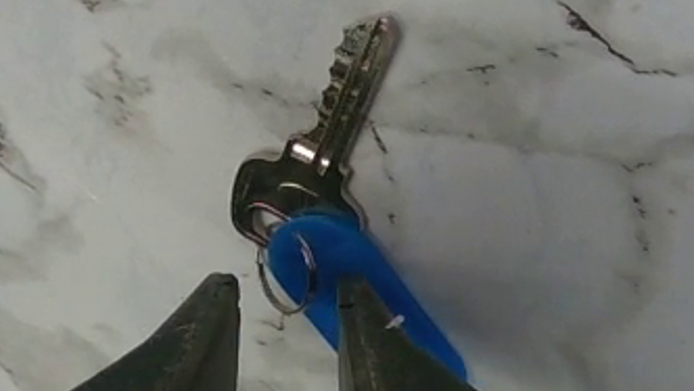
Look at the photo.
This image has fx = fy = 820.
Seen from the camera, the blue key lies at a depth of 147 mm.
The lateral move that lines the hand up with the blue key is 11 mm right.
